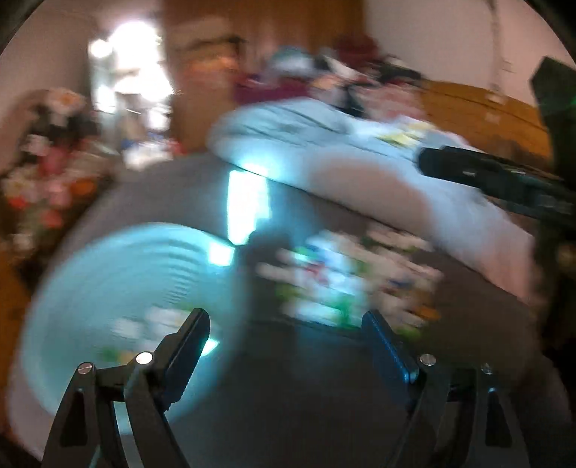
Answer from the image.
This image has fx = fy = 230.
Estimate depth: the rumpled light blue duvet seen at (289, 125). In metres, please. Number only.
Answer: 0.947
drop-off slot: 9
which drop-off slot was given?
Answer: The drop-off slot is 9.
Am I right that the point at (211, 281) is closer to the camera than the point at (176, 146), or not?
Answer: yep
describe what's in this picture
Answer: A blurry wrist-camera view shows black gripper fingers over a dark surface with a light blue tub, a pile of small mixed-colour items, and rumpled pale blue bedding behind.
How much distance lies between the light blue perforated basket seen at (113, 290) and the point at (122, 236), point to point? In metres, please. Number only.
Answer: 0.101
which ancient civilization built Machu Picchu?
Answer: The Inca built Machu Picchu.
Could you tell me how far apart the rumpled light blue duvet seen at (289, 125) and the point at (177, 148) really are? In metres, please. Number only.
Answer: 1.103
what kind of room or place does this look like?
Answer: It looks like a cluttered bedroom.
